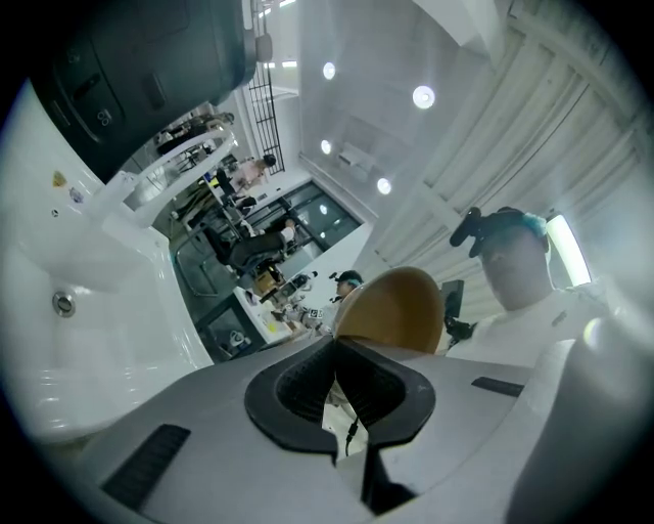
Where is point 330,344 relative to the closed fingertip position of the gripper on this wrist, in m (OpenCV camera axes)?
(-0.009, 0.000, -0.013)

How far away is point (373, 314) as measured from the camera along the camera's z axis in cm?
13.8

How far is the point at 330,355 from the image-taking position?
96mm

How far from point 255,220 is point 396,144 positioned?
457.8 centimetres

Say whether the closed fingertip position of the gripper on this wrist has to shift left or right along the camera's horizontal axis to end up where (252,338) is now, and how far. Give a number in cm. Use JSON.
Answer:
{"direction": "left", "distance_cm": 49.2}

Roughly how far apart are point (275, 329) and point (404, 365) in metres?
1.188

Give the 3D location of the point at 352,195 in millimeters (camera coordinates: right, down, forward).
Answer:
(667, -2231, 4849)

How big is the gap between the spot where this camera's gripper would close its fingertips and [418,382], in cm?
6.5

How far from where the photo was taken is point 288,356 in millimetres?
75

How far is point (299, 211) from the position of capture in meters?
5.141

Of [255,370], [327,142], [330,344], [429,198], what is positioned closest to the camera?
[255,370]

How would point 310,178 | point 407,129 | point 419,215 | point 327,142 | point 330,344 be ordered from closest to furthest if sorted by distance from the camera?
point 330,344 → point 419,215 → point 407,129 → point 327,142 → point 310,178

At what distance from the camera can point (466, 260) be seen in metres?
1.572

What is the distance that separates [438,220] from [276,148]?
5.100m

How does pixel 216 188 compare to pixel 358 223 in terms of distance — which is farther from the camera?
pixel 358 223

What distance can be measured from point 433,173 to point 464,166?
1.057 feet

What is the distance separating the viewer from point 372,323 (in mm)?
139

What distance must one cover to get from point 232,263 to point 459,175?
231.0 cm

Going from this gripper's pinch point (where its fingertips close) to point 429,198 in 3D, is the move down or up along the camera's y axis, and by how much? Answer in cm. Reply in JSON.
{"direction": "up", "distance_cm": 80.9}

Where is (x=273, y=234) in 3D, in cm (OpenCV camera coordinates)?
(-53.3, -26.5, 136.0)

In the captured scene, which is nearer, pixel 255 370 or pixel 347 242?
pixel 255 370

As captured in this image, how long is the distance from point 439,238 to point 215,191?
2.604 meters

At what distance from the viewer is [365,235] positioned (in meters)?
4.646

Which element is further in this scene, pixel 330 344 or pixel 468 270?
pixel 468 270

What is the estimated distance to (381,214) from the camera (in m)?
2.118

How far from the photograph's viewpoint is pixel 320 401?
0.081 meters

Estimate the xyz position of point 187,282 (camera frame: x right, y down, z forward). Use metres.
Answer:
(-1.423, 0.188, 1.211)
